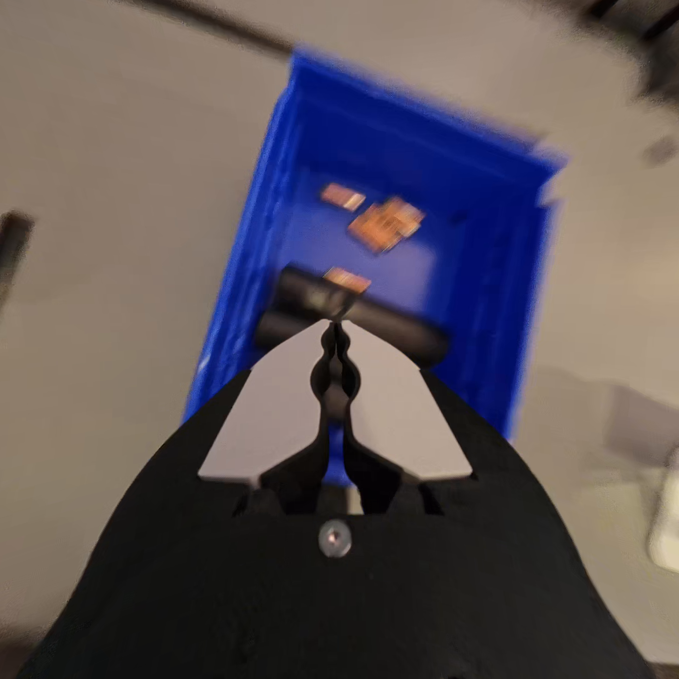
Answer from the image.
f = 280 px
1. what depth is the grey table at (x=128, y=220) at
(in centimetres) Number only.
26
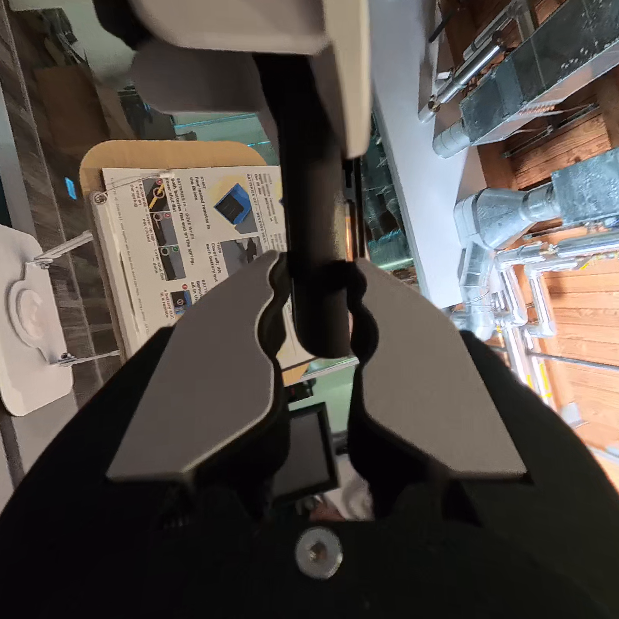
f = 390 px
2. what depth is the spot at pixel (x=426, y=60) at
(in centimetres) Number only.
301
